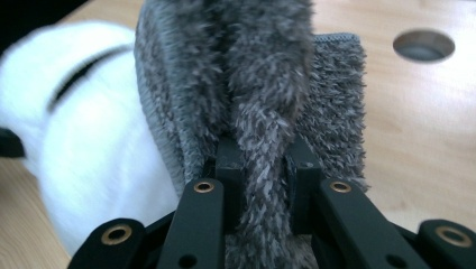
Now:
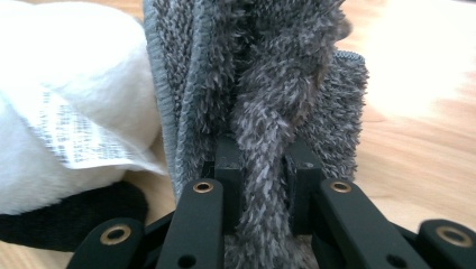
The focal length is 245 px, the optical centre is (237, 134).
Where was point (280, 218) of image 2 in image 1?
moved
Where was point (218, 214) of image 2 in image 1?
on the gripper
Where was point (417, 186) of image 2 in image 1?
out of view
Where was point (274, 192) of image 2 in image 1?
moved
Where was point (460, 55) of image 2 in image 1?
out of view
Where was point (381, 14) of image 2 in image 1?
out of view
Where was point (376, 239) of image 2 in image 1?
on the gripper
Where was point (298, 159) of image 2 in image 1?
on the gripper
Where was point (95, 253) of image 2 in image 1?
on the gripper
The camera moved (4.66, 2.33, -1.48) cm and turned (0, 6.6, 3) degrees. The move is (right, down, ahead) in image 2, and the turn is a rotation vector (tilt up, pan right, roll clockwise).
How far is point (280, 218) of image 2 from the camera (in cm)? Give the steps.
In image 1: it moved, so can't triangulate
Estimated depth ≈ 7.5 cm
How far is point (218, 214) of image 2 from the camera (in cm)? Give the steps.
In image 1: it moves with the camera, so can't triangulate
Estimated depth ≈ 5.9 cm
